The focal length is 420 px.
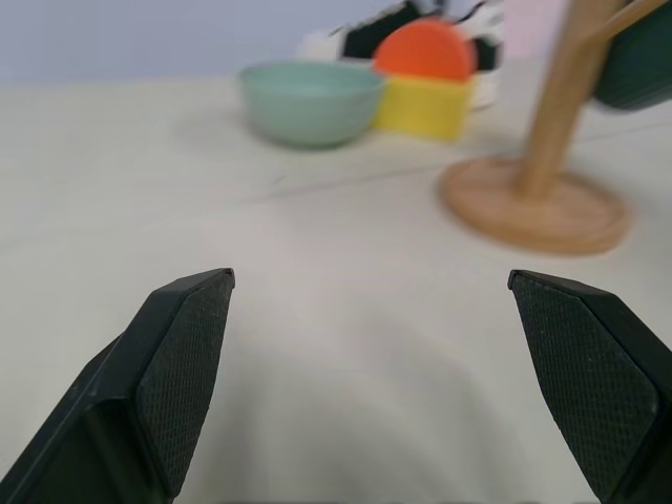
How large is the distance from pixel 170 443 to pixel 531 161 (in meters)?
0.279

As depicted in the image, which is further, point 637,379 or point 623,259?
point 623,259

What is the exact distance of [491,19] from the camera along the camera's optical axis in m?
0.482

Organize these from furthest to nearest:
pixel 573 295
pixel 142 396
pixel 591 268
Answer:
pixel 591 268, pixel 573 295, pixel 142 396

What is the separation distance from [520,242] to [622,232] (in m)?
0.069

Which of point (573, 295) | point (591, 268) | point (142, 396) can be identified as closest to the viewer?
point (142, 396)

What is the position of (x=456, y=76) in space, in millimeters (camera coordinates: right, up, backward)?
(121, 179, -411)

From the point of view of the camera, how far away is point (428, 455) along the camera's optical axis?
0.447 ft

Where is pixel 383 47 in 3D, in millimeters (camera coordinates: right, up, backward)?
(49, 211, -419)

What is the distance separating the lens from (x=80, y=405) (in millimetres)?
56

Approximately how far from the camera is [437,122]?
0.410 metres

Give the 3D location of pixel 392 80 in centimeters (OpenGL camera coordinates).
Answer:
(5.6, 17.3, -40.7)

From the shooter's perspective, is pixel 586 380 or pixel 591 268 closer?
pixel 586 380

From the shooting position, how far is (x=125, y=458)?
0.060 meters

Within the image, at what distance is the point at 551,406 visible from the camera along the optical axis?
83 mm

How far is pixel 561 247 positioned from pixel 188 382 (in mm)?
252

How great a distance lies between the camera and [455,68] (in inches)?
16.08

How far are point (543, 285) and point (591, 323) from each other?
19 millimetres

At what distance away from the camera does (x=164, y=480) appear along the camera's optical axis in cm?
6.5

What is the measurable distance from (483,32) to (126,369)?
545 mm

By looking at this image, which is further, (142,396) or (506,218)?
(506,218)

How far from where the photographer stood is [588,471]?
7.1 cm

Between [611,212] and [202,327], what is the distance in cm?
29.7
